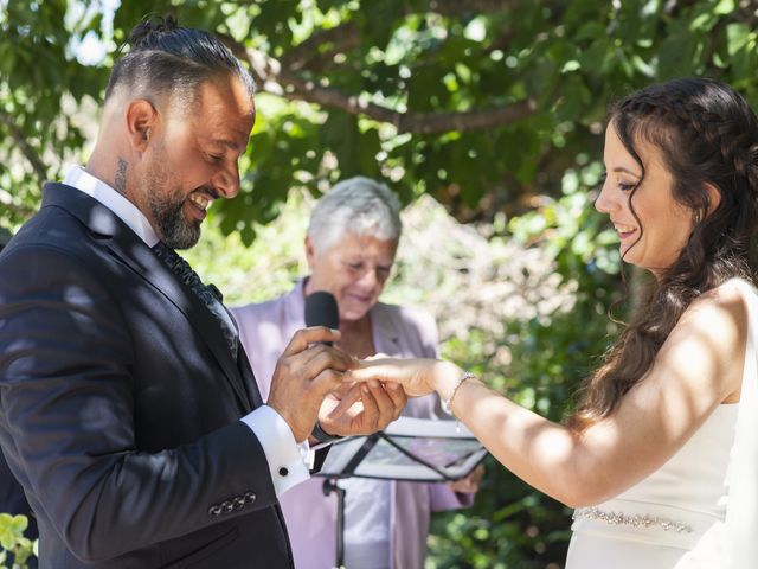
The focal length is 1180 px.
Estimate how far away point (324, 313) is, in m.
3.564
